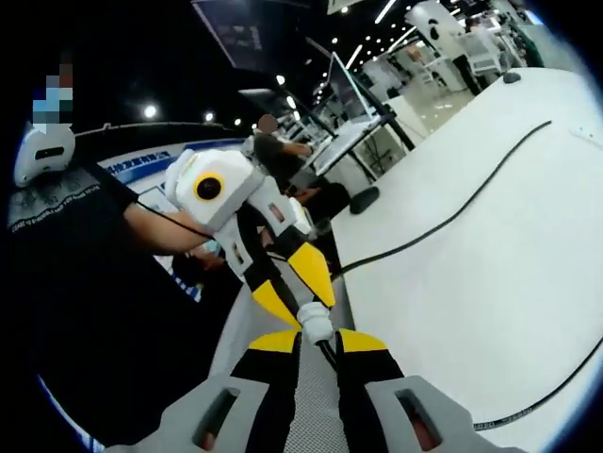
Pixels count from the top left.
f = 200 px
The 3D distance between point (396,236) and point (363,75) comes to 217.3in.
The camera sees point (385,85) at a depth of 150.7in.
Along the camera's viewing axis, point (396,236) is 13.8in out.
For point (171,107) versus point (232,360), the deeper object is point (171,107).
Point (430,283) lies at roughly 9.0in from the camera.
